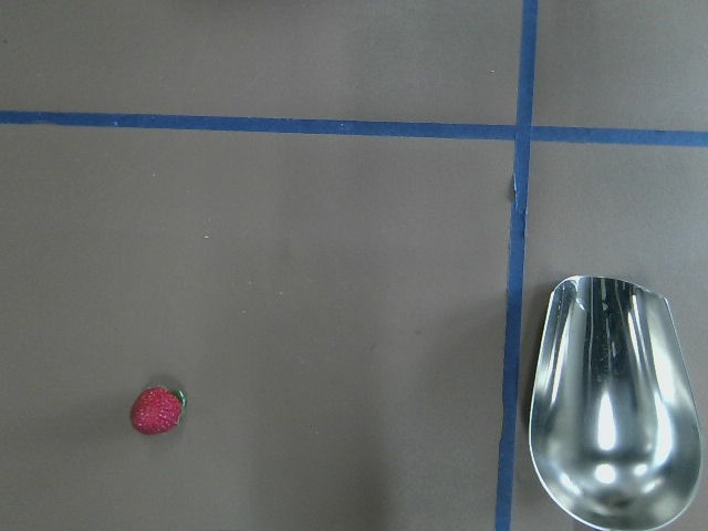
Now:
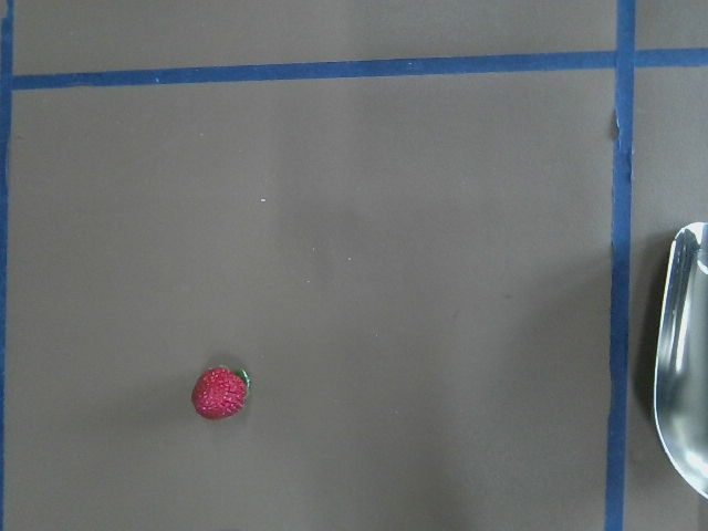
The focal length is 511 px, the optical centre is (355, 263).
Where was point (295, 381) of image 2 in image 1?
[227, 401]
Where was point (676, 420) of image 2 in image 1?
[552, 446]
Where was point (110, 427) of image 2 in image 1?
[52, 439]
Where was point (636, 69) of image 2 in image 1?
[532, 142]
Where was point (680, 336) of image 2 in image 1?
[557, 372]
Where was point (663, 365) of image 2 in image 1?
[539, 398]
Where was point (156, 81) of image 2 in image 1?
[115, 124]
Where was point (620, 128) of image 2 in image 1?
[516, 192]
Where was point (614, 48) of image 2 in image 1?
[514, 123]
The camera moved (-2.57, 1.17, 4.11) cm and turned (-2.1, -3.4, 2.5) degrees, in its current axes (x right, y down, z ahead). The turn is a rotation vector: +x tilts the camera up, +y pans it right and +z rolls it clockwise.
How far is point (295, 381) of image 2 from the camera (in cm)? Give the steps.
In image 1: (227, 401)
Lens distortion: small
With the camera's turn undone = (227, 401) rotated by (2.1, 3.4, -2.5) degrees = (265, 384)
Parallax in x = 265 - 295 = -30 px
Pixels from centre = 265 - 355 = -90 px
Depth = (focal length * move right - pixels from centre * move ahead) / parallax = (511 * (-2.57) - (-90) * 4.11) / (-30) = (-1313.27 - (-369.9)) / (-30) = -943.37 / (-30) = 31.4 cm
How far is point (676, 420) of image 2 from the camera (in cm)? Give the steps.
In image 1: (552, 446)
Lens distortion: small
With the camera's turn undone = (552, 446) rotated by (2.1, 3.4, -2.5) degrees = (593, 420)
Parallax in x = 593 - 676 = -83 px
Pixels from centre = 593 - 355 = 238 px
Depth = (focal length * move right - pixels from centre * move ahead) / parallax = (511 * (-2.57) - 238 * 4.11) / (-83) = (-1313.27 - 978.18) / (-83) = -2291.45 / (-83) = 27.6 cm
